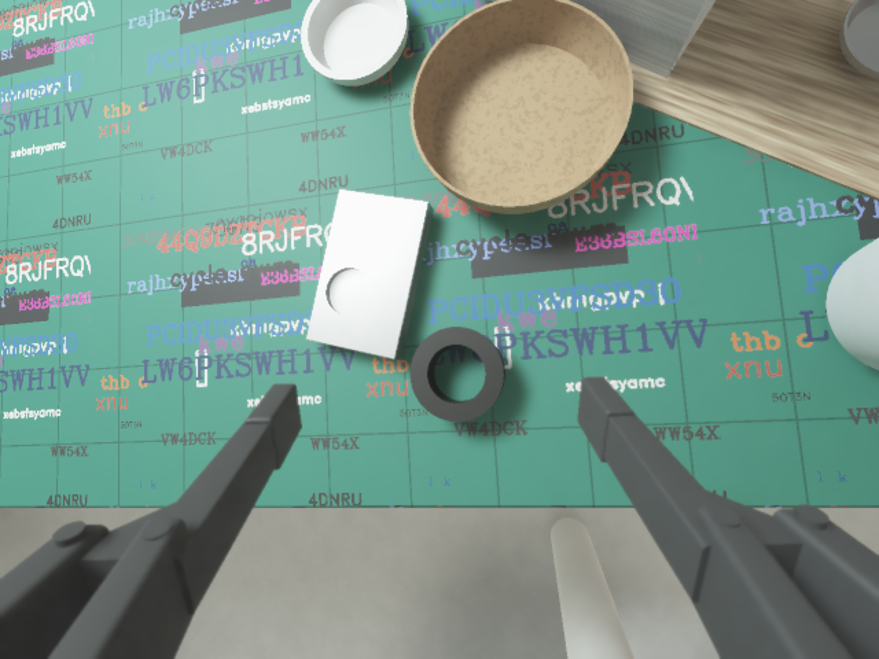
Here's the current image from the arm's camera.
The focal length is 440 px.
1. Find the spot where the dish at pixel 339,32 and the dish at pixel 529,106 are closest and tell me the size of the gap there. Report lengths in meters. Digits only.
0.032
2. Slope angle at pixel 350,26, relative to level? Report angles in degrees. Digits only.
0
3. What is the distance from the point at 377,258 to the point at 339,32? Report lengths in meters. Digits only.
0.159
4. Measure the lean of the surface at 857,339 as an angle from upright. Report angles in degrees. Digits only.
10
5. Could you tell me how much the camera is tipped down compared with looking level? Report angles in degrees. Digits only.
78
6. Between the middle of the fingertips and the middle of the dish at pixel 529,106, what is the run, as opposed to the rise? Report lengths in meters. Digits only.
0.152
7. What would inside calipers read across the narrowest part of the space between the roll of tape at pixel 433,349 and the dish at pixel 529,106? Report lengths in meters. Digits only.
0.065
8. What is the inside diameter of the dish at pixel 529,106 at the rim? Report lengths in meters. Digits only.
0.111
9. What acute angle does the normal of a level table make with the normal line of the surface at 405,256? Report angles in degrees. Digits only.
0
